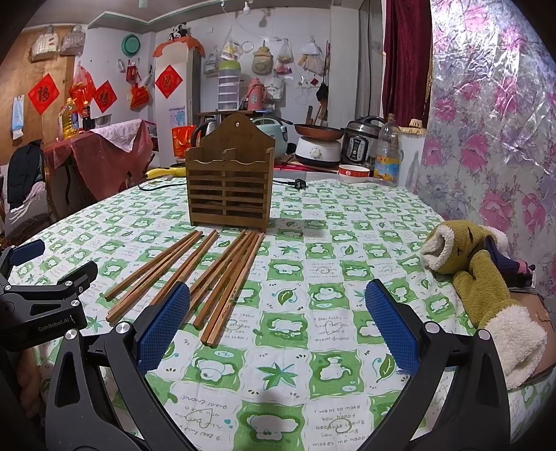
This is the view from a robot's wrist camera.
Seen from the camera, pixel (221,283) lies at a depth of 22.8 centimeters.
As the crow flies, pixel (181,88) to pixel (221,258) is 258.6 centimeters.
The estimated depth of pixel (221,258) from the camera is 27.4 centimeters.
Of the two, pixel (210,110) and pixel (346,171), the one nearest the camera is pixel (346,171).
The distance between the lens and pixel (349,56) is 170.0 centimeters.
distance from pixel (210,110) to pixel (349,56) is roughly 182.0 centimeters
From where the picture was taken, pixel (181,88) is about 197.9 centimeters away.
